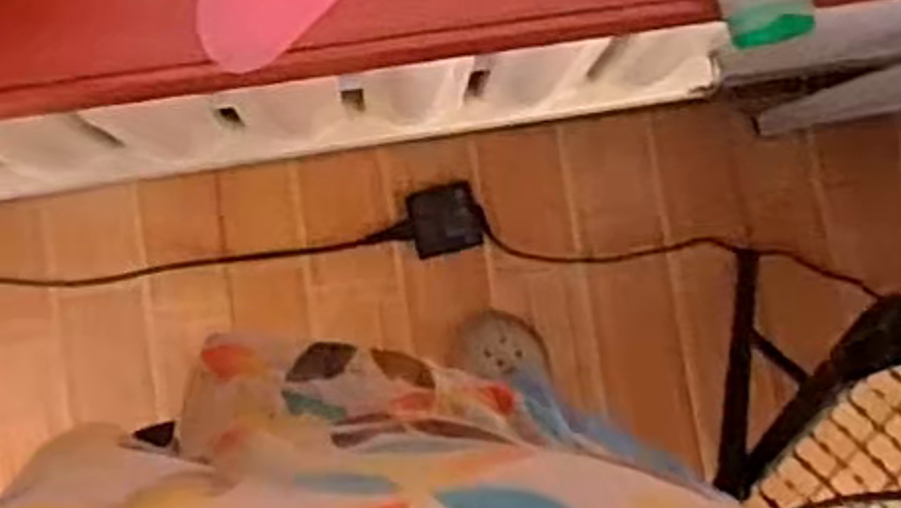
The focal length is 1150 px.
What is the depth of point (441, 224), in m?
1.327
